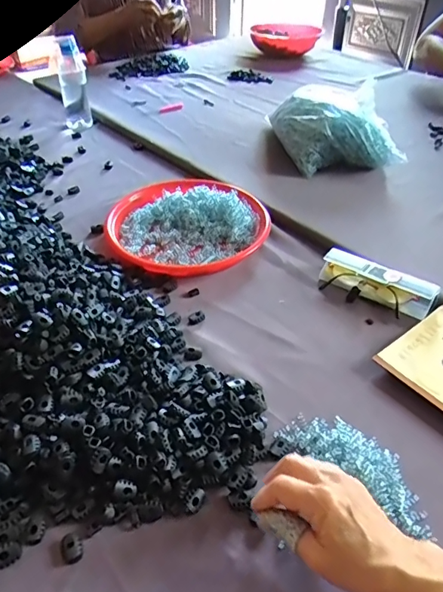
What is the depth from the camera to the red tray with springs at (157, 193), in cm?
72.6
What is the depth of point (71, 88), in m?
1.013
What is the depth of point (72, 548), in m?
0.382
